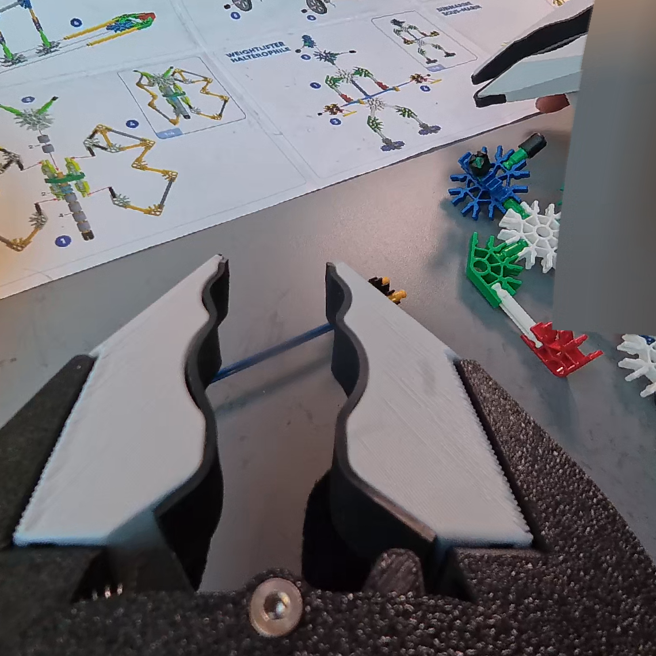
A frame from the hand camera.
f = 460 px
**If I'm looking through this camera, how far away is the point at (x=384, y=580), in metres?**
Approx. 0.060 metres.

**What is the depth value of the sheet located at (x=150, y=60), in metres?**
Approx. 0.281 metres.

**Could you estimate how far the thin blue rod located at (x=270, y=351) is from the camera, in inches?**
Approx. 7.6 inches.

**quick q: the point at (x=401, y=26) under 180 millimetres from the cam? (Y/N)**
N.

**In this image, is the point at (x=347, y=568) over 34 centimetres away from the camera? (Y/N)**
N.

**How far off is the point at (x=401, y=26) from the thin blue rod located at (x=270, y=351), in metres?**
Approx. 0.297 metres.

